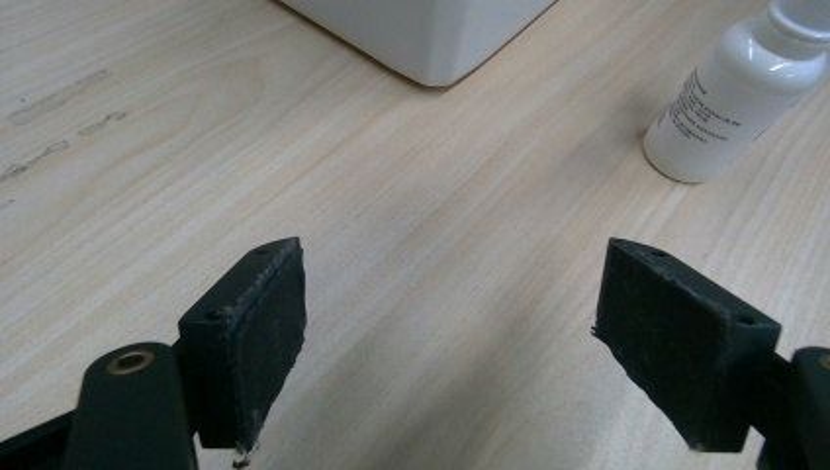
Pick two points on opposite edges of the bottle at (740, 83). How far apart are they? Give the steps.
Physical size ≈ 3.1 cm
Endpoints: (711, 50), (775, 122)
Size in pixels = √((775 − 711)² + (122 − 50)²) = 96 px
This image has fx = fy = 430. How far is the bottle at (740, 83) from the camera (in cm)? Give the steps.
Distance = focal length × physical size / size in pixels = 430 × 3.1 / 96 = 13.9 cm
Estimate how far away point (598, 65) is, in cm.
19.9
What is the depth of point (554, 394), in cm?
12.8
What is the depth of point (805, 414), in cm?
5.6
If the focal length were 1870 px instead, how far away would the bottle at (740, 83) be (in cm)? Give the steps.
Distance = focal length × physical size / size in pixels = 1870 × 3.1 / 96 = 60.4 cm
